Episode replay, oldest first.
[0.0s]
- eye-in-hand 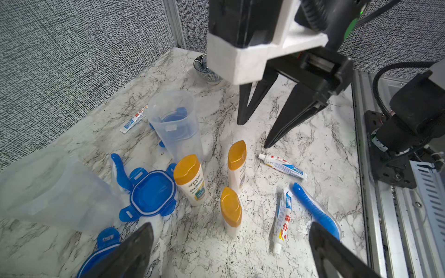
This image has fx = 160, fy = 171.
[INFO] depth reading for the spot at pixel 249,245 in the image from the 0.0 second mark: 25.4 cm.
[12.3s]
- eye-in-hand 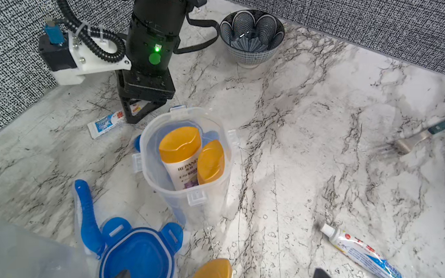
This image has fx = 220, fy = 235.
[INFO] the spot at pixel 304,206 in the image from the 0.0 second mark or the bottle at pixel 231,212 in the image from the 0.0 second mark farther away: The spot at pixel 304,206 in the image from the 0.0 second mark.
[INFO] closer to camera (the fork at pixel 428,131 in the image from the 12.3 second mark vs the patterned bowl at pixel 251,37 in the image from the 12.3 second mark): The fork.
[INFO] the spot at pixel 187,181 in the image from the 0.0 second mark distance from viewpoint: 21.0 cm.
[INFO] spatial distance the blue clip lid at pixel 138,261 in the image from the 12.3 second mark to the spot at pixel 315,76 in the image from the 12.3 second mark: 40.1 cm.
